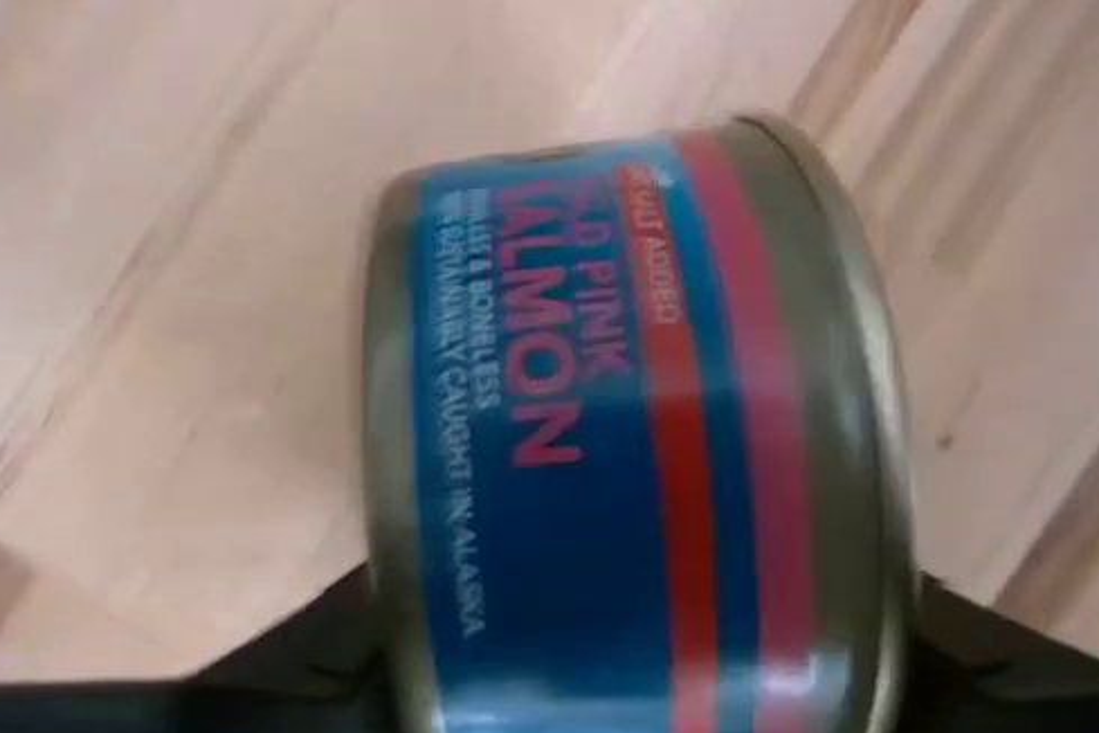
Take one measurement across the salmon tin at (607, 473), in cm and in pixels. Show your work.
Actual size ≈ 4.9 cm
Edges: (366, 489), (902, 455)
Size in the image = √((902 − 366)² + (489 − 455)²) = 537 px
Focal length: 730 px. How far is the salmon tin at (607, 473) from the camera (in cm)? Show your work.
Distance = focal length × actual size ÷ size in the image = 730 × 4.9 ÷ 537 = 6.7 cm
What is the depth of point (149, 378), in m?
0.130
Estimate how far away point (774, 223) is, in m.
0.070
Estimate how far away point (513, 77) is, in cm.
13.3
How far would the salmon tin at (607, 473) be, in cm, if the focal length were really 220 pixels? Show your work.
Distance = focal length × actual size ÷ size in the image = 220 × 4.9 ÷ 537 = 2.0 cm
